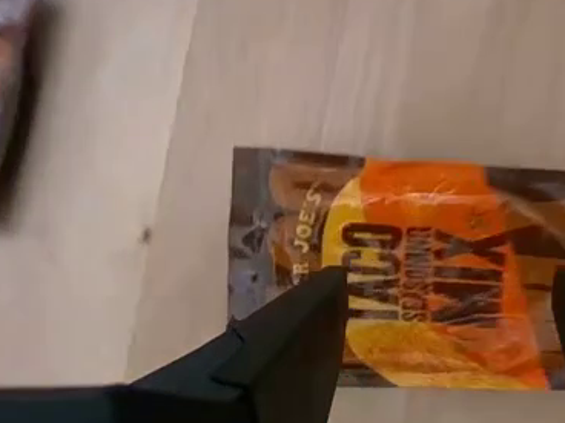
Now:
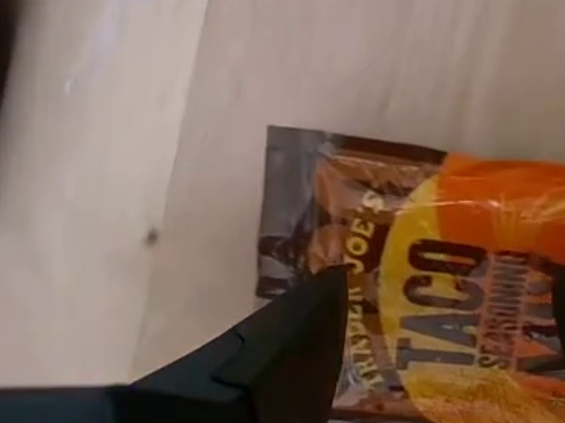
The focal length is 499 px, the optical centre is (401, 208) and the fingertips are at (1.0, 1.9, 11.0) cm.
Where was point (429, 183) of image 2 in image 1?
[354, 181]
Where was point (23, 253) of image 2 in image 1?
[45, 252]
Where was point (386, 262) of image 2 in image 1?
[325, 242]
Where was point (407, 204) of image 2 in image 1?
[339, 197]
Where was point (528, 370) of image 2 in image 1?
[440, 320]
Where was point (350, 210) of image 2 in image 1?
[298, 204]
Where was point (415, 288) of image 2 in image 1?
[349, 261]
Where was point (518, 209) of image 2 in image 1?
[420, 196]
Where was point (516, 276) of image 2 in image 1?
[423, 246]
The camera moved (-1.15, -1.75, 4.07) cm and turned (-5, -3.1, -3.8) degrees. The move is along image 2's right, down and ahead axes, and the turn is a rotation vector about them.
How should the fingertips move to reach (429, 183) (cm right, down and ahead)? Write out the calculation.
Match in image 1: (354, 181)
Lens distortion: small
Corrected for the turn = (354, 181) rotated by (5, 3.1, 3.8) degrees = (384, 135)
Parallax in y = 135 - 183 = -48 px
Pixels from centre = 135 - 208 = -73 px
Depth = (focal length * move down - pixels from centre * move ahead) / parallax = (499 * (-1.75) - (-73) * 4.07) / (-48) = (-873.25 - (-297.11)) / (-48) = -576.14 / (-48) = 12.0 cm
Right of the camera = (x - centre x) * depth / focal length = (429 - 401) * 12.0 / 499 = 0.7 cm
Down from the camera = (y - centre y) * depth / focal length = (183 - 208) * 12.0 / 499 = -0.6 cm
Offset = (right, down, depth) - fingertips = (0.7, -0.6, 12.0) - (1.0, 1.9, 11.0) = (-0.3, -2.5, 1.0) cm
Between the fingers? no
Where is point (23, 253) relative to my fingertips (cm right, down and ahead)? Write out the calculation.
Match in image 1: (45, 252)
Lens distortion: small
Corrected for the turn = (45, 252) rotated by (5, 3.1, 3.8) degrees = (84, 186)
Parallax in y = 186 - 253 = -67 px
Pixels from centre = 186 - 208 = -22 px
Depth = (focal length * move down - pixels from centre * move ahead) / parallax = (499 * (-1.75) - (-22) * 4.07) / (-67) = (-873.25 - (-89.54)) / (-67) = -783.71 / (-67) = 11.7 cm
Right of the camera = (x - centre x) * depth / focal length = (23 - 401) * 11.7 / 499 = -8.9 cm
Down from the camera = (y - centre y) * depth / focal length = (253 - 208) * 11.7 / 499 = 1.1 cm
Offset = (right, down, depth) - fingertips = (-8.9, 1.1, 11.7) - (1.0, 1.9, 11.0) = (-9.9, -0.8, 0.7) cm
Between the fingers? no
